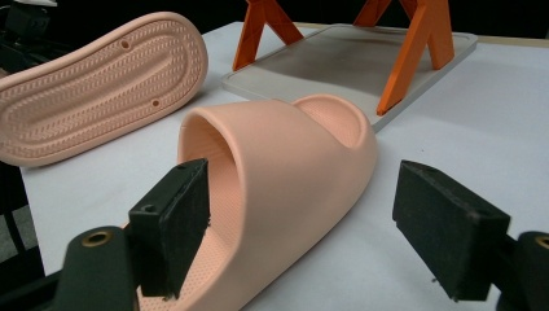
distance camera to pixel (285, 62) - 39.8 cm
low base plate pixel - (337, 58)
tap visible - no
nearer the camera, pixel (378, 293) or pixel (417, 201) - pixel (417, 201)
